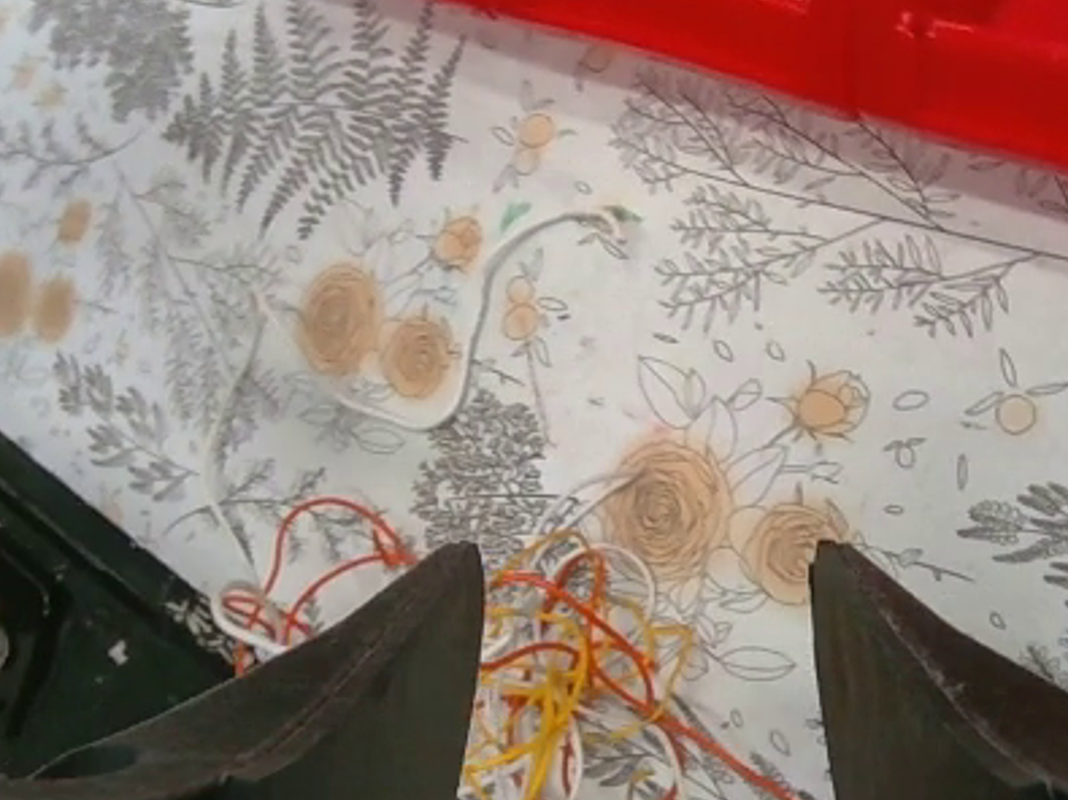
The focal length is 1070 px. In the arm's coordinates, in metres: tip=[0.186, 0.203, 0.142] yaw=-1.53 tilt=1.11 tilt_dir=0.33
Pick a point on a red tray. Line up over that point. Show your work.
Red tray: pixel (953, 12)
Going straight down, the gripper lands at: (920, 582)
Offset right in the image ≈ 0.023 m
Offset up in the image ≈ 0.126 m
Image right, in the arm's axes = (cos(yaw), sin(yaw)) = (cos(-1.53), sin(-1.53)) = (0.041, -0.999)
Image up, in the arm's axes = (-sin(yaw), cos(yaw)) = (0.999, 0.041)
Move = offset right × image right + offset up × image up = 0.023 × (0.041, -0.999) + 0.126 × (0.999, 0.041) = (0.127, -0.018) m
New position = tip + move = (0.186, 0.203) + (0.127, -0.018) = (0.313, 0.185) m
Length of the move = √(0.127² + (-0.018)²) = 0.128 m
Lined up already (within 0.02 m)? 0.128 ≥ 0.02, so no
